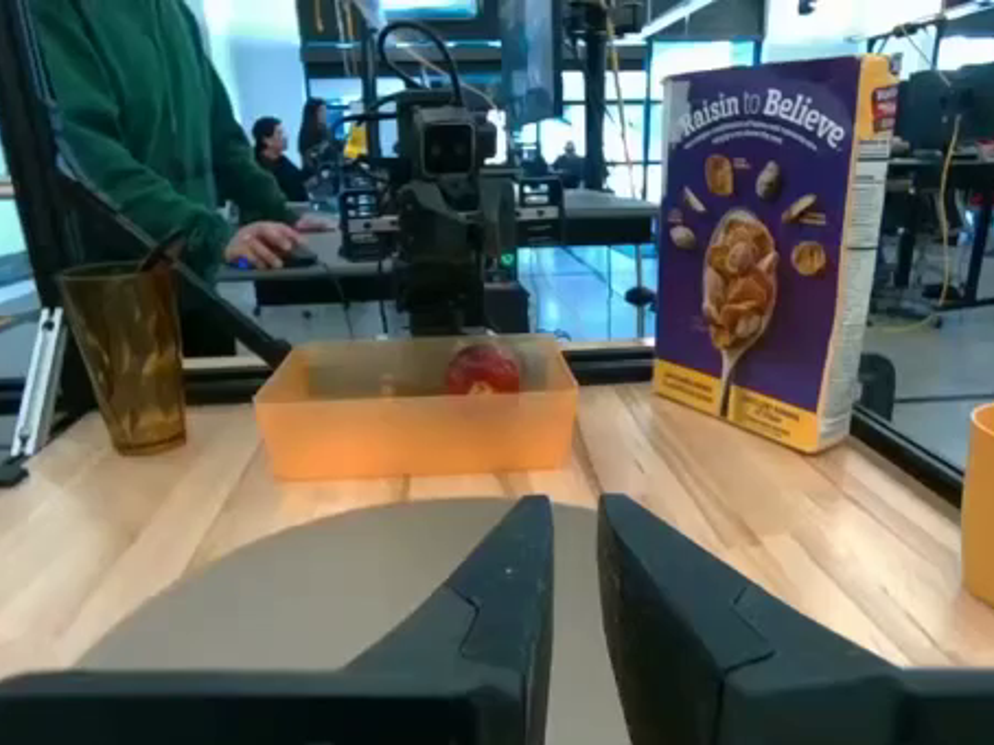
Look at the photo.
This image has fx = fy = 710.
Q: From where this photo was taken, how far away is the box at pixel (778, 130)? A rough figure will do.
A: Approximately 56 centimeters.
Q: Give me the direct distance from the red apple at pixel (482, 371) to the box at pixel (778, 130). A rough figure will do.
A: Approximately 32 centimeters.
